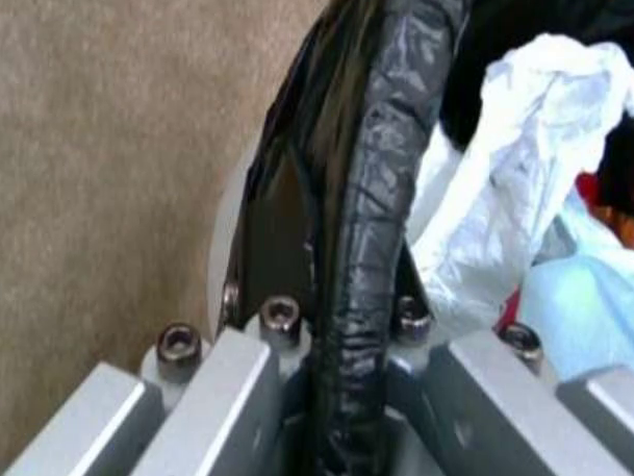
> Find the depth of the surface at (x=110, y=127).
45 cm
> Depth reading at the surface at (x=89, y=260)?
40 cm
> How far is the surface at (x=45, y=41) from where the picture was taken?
43 cm
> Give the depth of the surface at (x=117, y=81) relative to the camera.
46 cm
